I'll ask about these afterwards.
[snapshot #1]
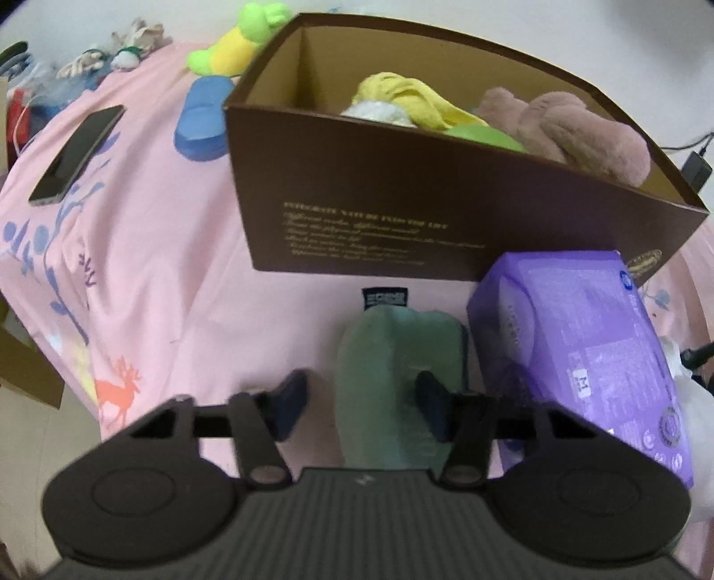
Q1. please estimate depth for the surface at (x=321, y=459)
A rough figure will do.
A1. ~143mm

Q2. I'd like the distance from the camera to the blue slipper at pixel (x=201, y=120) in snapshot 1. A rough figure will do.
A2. ~250mm

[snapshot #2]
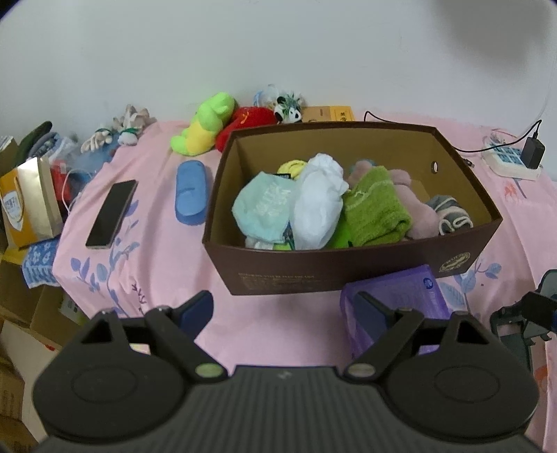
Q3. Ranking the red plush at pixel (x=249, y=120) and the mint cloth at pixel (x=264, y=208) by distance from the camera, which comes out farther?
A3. the red plush

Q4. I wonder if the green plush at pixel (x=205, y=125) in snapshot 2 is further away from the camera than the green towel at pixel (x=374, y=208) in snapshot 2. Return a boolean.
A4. true

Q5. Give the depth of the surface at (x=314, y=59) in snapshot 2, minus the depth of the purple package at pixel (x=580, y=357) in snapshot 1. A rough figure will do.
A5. 379mm

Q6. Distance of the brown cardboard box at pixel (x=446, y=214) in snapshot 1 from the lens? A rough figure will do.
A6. ~143mm

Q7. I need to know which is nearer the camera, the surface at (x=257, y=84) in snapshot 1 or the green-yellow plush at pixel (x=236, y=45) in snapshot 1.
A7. the surface at (x=257, y=84) in snapshot 1

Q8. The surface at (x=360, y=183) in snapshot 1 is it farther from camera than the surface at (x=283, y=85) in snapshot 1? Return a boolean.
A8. false

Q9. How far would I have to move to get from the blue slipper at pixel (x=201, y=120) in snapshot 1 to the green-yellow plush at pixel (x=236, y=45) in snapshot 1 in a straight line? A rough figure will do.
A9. ~182mm

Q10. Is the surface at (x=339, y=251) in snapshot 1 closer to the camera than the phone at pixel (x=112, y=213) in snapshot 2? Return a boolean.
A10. true

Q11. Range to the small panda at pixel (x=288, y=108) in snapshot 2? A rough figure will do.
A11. ~524mm

